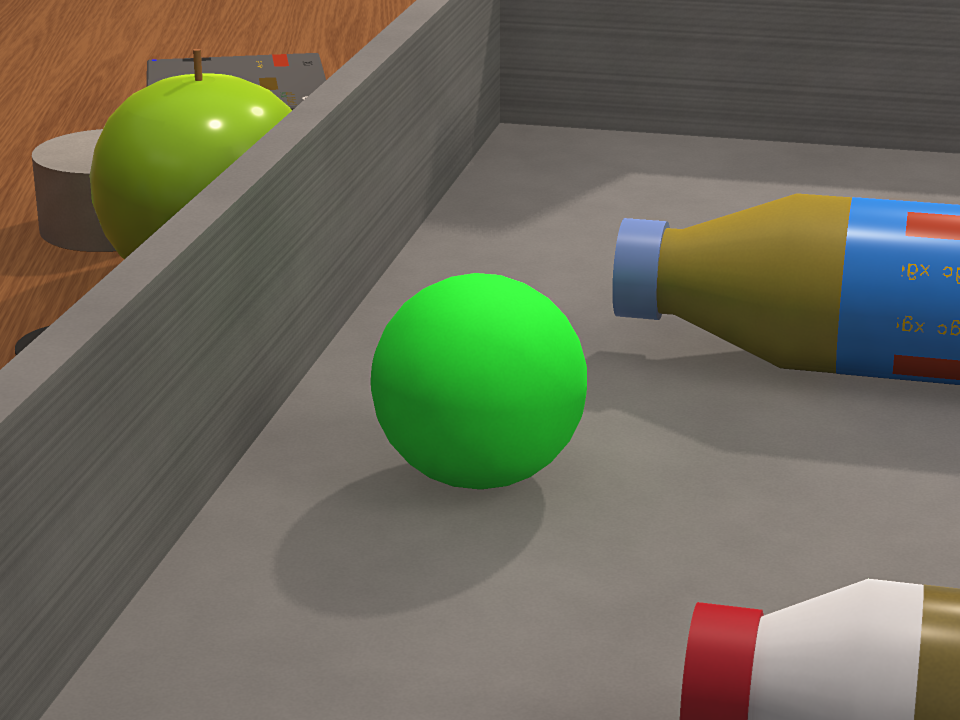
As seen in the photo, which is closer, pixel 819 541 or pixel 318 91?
pixel 819 541

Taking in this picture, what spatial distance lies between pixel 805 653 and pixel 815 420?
19.0cm

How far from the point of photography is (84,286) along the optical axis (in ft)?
2.150

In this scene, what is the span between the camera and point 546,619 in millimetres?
454

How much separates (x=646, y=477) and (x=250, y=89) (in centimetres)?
20.4

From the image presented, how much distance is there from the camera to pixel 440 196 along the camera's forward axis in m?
0.726

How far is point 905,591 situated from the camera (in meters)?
0.375

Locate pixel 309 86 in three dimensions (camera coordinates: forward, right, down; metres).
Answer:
(0.793, -0.070, -0.112)

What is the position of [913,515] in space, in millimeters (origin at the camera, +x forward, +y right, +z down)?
(500, 112, 40)

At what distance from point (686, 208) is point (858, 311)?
0.175 m

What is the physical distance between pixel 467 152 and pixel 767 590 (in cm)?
33.5

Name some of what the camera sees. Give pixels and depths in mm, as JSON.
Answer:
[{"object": "ball", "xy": [479, 381], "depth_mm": 481}]

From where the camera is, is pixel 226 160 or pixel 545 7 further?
pixel 545 7

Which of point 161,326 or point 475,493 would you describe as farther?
point 475,493

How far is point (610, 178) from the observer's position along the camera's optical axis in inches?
29.47

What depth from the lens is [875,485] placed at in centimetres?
51.5

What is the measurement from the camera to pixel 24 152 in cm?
79.0

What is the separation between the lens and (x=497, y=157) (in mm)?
773
